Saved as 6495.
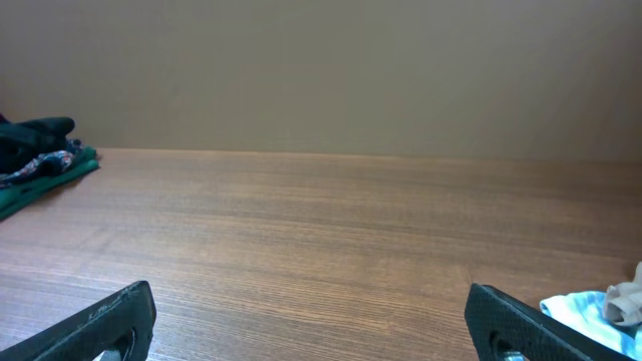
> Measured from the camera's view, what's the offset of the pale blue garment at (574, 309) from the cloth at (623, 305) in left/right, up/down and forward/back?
32 millimetres left; 8 millimetres down; 10 millimetres forward
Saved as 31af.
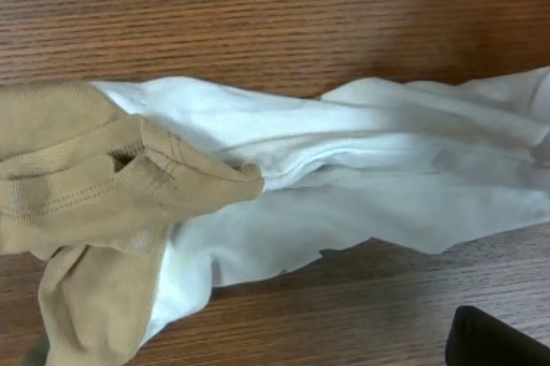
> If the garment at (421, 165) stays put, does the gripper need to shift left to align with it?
No
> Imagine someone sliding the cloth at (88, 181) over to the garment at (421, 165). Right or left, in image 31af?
Right
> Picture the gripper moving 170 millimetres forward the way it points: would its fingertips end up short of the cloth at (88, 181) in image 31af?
No
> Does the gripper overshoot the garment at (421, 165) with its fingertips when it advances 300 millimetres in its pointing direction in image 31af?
Yes
